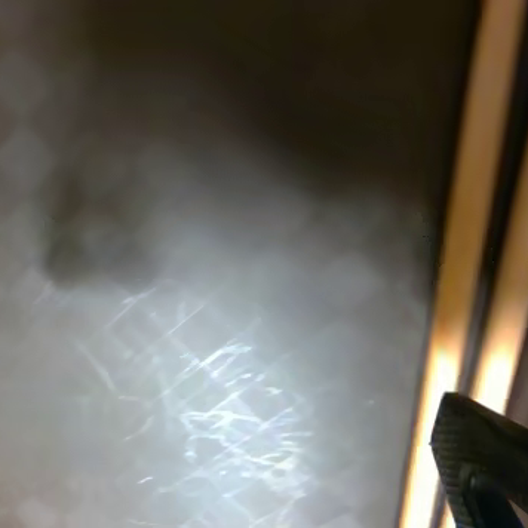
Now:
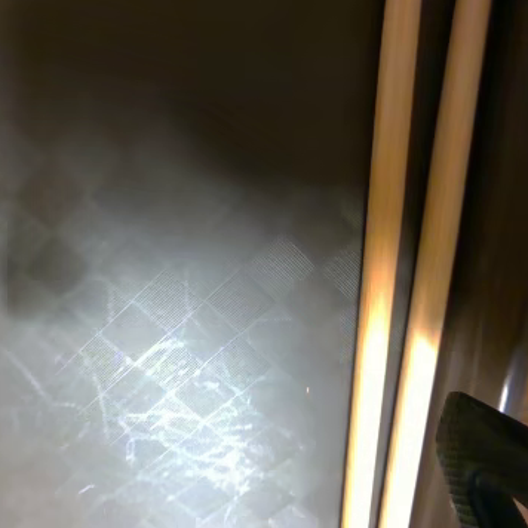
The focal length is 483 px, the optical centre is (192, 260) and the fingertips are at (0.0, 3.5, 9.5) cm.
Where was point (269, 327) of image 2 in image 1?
[336, 338]
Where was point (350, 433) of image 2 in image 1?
[412, 449]
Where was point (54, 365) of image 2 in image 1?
[124, 361]
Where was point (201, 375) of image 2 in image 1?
[265, 380]
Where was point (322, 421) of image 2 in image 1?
[384, 435]
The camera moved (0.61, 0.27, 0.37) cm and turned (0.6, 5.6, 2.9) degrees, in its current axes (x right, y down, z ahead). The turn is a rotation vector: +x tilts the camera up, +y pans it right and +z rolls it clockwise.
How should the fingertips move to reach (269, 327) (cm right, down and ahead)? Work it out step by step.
Same point in image 1: (336, 338)
Lens distortion: small
Without the rotation = (336, 338) rotated by (-0.6, -5.6, -2.9) degrees = (290, 335)
Parallax in x = 290 - 269 = 21 px
Pixels from centre = 290 - 192 = 98 px
Depth = (focal length · move right - pixels from centre · move ahead) / parallax = (483 · 0.61 - 98 · 0.37) / 21 = (294.63 - 36.26) / 21 = 258.37 / 21 = 12.3 cm
Right of the camera = (x - centre x) · depth / focal length = (269 - 192) · 12.3 / 483 = 2.0 cm
Down from the camera = (y - centre y) · depth / focal length = (327 - 260) · 12.3 / 483 = 1.7 cm
From the fingertips = (right, down, depth) - fingertips = (2.0, 1.7, 12.3) - (0.0, 3.5, 9.5) = (2.0, -1.8, 2.8) cm
Is that point where the fingertips would close? no
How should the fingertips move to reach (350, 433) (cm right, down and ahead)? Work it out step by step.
Same point in image 1: (412, 449)
Lens distortion: small
Without the rotation = (412, 449) rotated by (-0.6, -5.6, -2.9) degrees = (367, 437)
Parallax in x = 367 - 350 = 17 px
Pixels from centre = 367 - 192 = 175 px
Depth = (focal length · move right - pixels from centre · move ahead) / parallax = (483 · 0.61 - 175 · 0.37) / 17 = (294.63 - 64.75) / 17 = 229.88 / 17 = 13.5 cm
Right of the camera = (x - centre x) · depth / focal length = (350 - 192) · 13.5 / 483 = 4.4 cm
Down from the camera = (y - centre y) · depth / focal length = (433 - 260) · 13.5 / 483 = 4.8 cm
From the fingertips = (right, down, depth) - fingertips = (4.4, 4.8, 13.5) - (0.0, 3.5, 9.5) = (4.4, 1.3, 4.0) cm
Is that point where the fingertips would close? no
